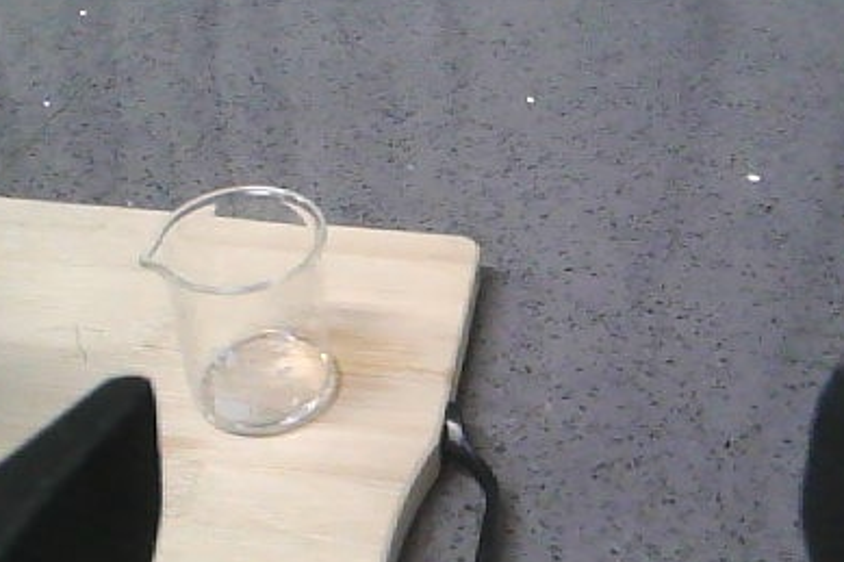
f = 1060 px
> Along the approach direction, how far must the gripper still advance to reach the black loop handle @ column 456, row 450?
17.7 centimetres
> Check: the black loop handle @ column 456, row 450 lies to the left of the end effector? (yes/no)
yes
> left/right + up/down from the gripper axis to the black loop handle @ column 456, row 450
left: 1.2 centimetres; down: 12.9 centimetres
